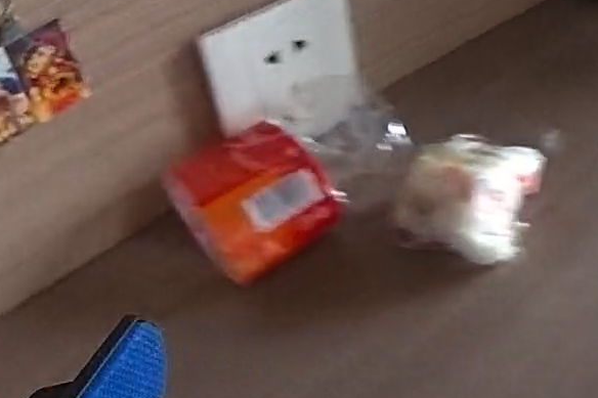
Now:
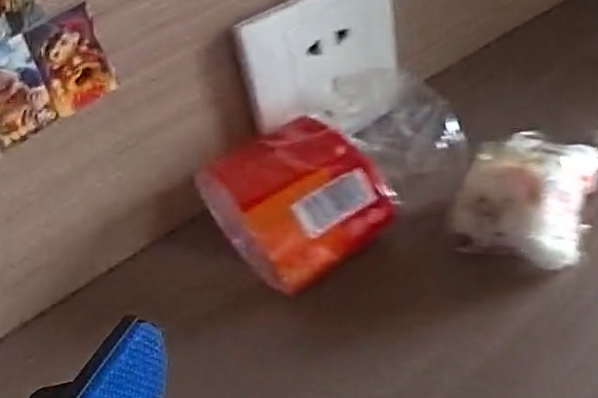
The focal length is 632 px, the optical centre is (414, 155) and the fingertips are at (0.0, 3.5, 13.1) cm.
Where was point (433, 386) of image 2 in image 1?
[369, 370]
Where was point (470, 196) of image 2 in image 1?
[410, 194]
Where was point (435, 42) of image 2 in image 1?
[391, 51]
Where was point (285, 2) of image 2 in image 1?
[244, 15]
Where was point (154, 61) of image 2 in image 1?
[123, 72]
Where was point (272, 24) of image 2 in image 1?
[233, 35]
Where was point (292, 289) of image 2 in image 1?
[244, 279]
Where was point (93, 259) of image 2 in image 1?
[69, 253]
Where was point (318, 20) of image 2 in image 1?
[277, 32]
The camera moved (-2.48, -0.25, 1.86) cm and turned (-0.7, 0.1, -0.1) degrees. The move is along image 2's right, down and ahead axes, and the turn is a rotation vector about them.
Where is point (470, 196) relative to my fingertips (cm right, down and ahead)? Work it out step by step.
Same point in image 1: (410, 194)
Lens distortion: small
With the camera's turn undone = (410, 194) rotated by (0.7, -0.1, 0.1) degrees = (409, 186)
Disparity in x = 409 - 470 = -61 px
Pixels from centre = 409 - 414 = -5 px
Depth = (focal length · move right - pixels from centre · move ahead) / disparity = (632 · (-2.48) - (-5) · 1.86) / (-61) = (-1567.36 - (-9.3)) / (-61) = -1558.06 / (-61) = 25.5 cm
Right of the camera = (x - centre x) · depth / focal length = (470 - 414) · 25.5 / 632 = 2.3 cm
Down from the camera = (y - centre y) · depth / focal length = (196 - 155) · 25.5 / 632 = 1.7 cm
Offset = (right, down, depth) - fingertips = (2.3, 1.7, 25.5) - (0.0, 3.5, 13.1) = (2.3, -1.8, 12.4) cm
If I closed now, would that point be between the fingertips? no
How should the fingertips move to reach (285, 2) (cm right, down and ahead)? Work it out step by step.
Same point in image 1: (244, 15)
Lens distortion: too large to triangulate
Depth ≈ 27.3 cm
Right of the camera ≈ -5.8 cm
Down from the camera ≈ -6.8 cm
Offset = (right, down, depth) - fingertips = (-5.8, -6.8, 27.3) - (0.0, 3.5, 13.1) = (-5.8, -10.3, 14.2) cm
If I closed now, would that point be between the fingertips? no
